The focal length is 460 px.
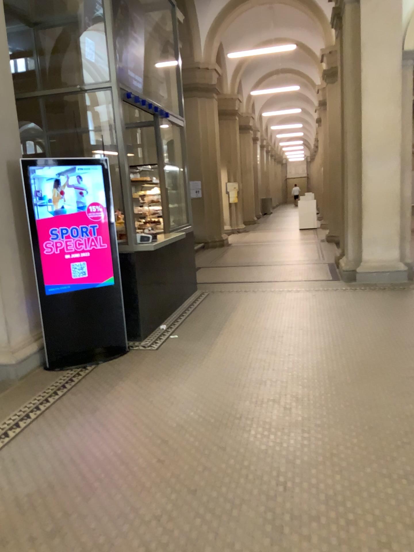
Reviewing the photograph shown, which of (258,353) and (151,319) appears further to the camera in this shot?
(151,319)

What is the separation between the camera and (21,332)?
4035 mm

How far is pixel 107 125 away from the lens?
4.32 meters

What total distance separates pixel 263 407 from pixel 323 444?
22.5 inches

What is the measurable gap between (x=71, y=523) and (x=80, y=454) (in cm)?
58

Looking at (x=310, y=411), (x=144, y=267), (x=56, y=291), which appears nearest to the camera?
(x=310, y=411)

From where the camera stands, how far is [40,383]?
3.74m

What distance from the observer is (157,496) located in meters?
2.23

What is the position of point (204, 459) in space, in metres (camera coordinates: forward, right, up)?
(2.51, -0.02, -1.02)

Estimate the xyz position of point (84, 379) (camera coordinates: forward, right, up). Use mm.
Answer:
(3746, -1016, -863)

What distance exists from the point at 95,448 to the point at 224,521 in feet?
3.29

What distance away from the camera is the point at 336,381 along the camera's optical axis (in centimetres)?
338

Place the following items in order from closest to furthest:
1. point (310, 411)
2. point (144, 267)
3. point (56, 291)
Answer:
point (310, 411), point (56, 291), point (144, 267)

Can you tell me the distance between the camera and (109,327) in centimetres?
441

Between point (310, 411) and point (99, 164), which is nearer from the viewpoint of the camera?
point (310, 411)

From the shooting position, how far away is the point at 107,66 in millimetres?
4184

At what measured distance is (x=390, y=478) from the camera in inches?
88.6

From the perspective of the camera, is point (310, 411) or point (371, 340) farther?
point (371, 340)

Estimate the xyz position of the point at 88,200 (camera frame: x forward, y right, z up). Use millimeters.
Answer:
(4133, -1082, 669)

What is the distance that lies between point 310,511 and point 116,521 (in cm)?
88

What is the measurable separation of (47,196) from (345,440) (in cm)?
300

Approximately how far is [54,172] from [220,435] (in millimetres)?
2614

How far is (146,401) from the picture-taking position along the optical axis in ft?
10.8
